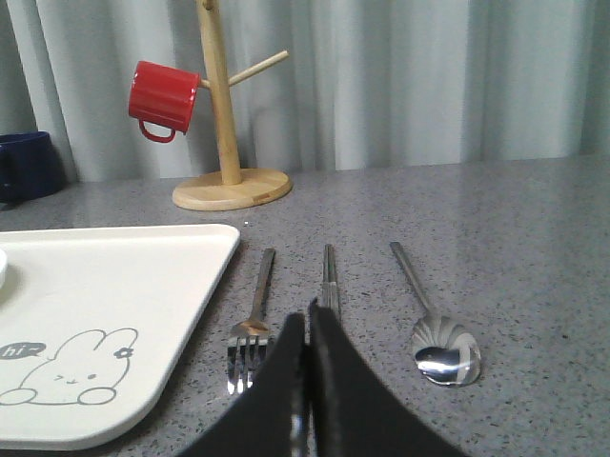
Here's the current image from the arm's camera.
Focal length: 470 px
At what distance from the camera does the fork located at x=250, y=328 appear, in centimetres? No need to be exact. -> It's about 28 centimetres away.
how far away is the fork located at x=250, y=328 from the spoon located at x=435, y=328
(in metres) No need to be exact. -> About 0.11 metres apart.
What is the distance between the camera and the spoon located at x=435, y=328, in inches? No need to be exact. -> About 11 inches.
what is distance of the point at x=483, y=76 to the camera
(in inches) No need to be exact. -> It's about 25 inches away.
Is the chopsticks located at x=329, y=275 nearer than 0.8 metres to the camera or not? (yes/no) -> yes
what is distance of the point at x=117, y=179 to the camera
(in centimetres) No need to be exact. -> Around 70 centimetres.
